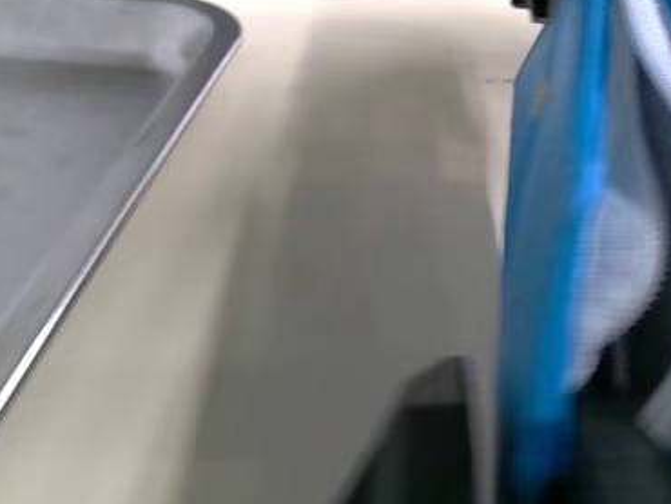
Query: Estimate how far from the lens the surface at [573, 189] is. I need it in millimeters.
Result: 78 millimeters or so.
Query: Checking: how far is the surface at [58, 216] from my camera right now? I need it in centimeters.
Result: It's roughly 23.6 centimeters from the lens.
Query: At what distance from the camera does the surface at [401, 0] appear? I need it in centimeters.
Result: Approximately 39.3 centimeters.
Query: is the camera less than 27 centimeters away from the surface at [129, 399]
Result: yes
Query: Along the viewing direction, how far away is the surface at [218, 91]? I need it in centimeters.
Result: It's 30.4 centimeters away.
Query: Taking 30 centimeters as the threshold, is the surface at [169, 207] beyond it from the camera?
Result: no
